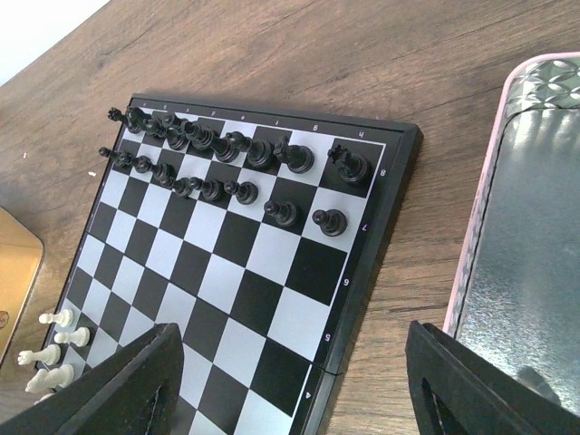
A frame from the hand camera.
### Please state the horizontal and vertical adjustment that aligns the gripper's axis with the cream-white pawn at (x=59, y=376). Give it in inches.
It's 7.6 in to the left and 6.8 in down in the gripper's frame.

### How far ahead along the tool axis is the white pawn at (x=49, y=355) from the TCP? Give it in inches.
Estimated 6.1 in.

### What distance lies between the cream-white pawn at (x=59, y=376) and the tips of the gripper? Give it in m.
0.292 m from the fingertips.

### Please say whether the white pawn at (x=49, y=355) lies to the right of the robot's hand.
nope

